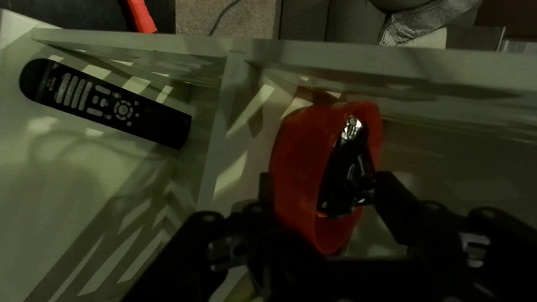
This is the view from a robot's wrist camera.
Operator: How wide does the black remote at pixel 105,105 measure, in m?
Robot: Roughly 0.054 metres
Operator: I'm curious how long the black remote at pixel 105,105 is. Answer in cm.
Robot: Roughly 23.6 centimetres
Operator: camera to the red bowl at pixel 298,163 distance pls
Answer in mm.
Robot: Roughly 203 millimetres
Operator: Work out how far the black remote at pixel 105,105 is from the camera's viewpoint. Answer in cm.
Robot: Roughly 39.5 centimetres
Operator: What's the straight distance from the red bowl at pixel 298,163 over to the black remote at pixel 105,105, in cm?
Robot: Roughly 30.8 centimetres
